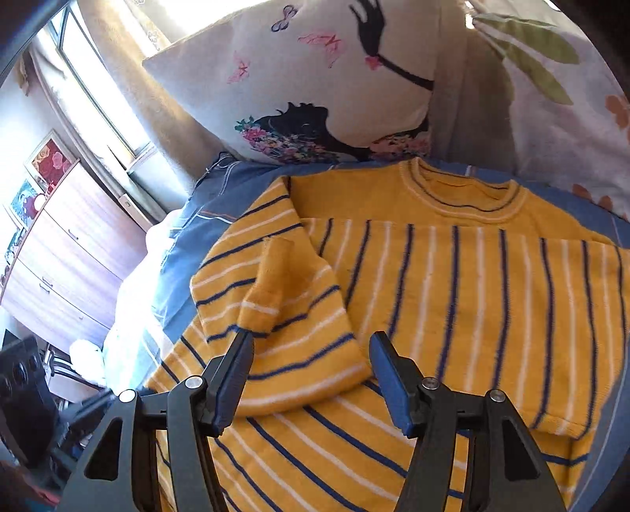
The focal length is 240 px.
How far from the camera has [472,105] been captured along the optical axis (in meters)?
0.20

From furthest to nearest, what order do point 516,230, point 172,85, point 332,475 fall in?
point 172,85 > point 516,230 > point 332,475

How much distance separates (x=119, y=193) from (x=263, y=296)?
1490 millimetres

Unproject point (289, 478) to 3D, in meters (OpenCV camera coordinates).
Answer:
(-0.015, 0.147, 0.124)

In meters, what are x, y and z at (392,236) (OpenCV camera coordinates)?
(0.074, -0.031, 0.210)

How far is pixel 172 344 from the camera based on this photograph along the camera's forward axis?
25.7cm

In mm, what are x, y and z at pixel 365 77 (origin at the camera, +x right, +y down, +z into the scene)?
(49, -172, 162)

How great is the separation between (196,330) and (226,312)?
0.06m

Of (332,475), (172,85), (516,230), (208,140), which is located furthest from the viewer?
(208,140)

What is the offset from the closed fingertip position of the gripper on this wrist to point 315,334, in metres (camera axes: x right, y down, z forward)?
(0.002, 0.009, 0.040)

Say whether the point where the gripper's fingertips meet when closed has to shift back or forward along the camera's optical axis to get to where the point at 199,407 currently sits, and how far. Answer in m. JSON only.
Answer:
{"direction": "back", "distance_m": 0.065}

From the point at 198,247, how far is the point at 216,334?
0.19 m

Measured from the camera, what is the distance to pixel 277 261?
200 mm

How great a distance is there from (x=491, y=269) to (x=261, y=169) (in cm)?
37.8

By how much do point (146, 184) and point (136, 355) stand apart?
124.6cm

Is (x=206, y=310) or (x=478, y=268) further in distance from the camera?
(x=206, y=310)

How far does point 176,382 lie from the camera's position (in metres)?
0.22

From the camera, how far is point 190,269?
331 millimetres

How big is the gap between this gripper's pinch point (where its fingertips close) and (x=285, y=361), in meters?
0.05

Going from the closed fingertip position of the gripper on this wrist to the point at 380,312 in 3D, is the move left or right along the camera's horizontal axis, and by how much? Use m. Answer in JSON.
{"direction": "right", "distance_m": 0.052}

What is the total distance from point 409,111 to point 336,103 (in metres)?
0.08

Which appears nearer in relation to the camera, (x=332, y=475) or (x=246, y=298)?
(x=332, y=475)

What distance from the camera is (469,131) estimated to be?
0.766 feet

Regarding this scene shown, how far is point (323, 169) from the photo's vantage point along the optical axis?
1.046 ft

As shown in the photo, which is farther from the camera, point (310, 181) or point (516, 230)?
point (310, 181)

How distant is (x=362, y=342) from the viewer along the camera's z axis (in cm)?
17.0

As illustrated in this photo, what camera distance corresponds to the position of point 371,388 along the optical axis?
0.485ft
